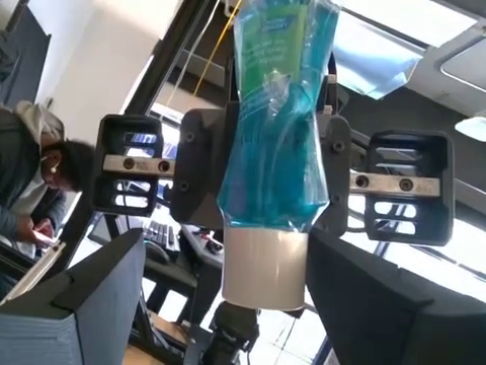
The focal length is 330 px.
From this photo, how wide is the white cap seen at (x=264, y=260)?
Around 2.5 centimeters.
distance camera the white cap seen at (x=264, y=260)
Around 9.4 centimeters.
